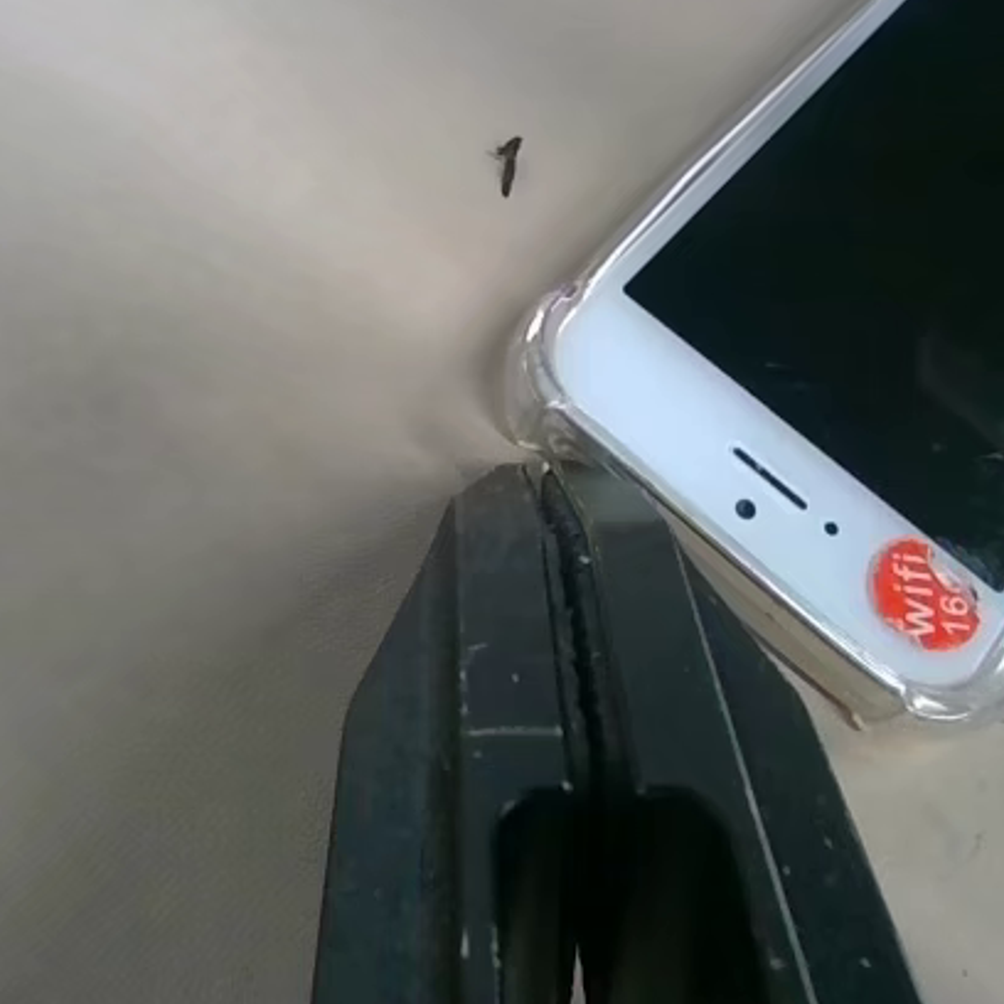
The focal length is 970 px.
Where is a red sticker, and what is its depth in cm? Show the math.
Location: (931, 589)
Opposite edges: (880, 554), (961, 646)
Apparent size = sqrt((961 - 880)^2 + (646 - 554)^2) = 123 px
Real size ≈ 1.2 cm
Depth = focal length * real size / apparent size = 970 * 1.2 / 123 = 9.5 cm
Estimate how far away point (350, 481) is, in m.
0.103
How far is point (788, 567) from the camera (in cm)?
9.8
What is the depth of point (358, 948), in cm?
5.2
